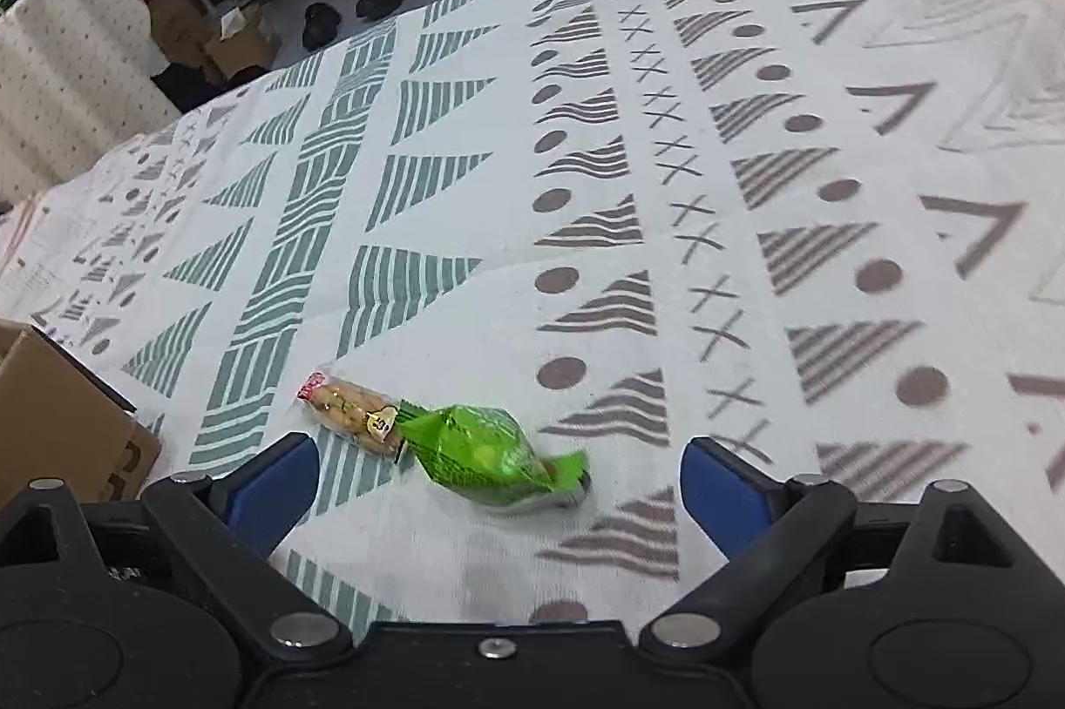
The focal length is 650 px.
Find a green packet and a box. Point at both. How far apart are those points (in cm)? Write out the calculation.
Green packet: pixel (476, 453), depth ≈ 18.7 cm
Box: pixel (1, 410), depth ≈ 21.5 cm
Difference in the image plane ≈ 20.6 cm
Depth difference = 21.5 - 18.7 = 2.8 cm
Distance = √(difference in the image plane² + depth difference²) = √(20.6² + 2.8²) = 20.8 cm
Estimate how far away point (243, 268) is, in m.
0.388
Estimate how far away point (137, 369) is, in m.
0.357
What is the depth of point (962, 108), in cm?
22.1
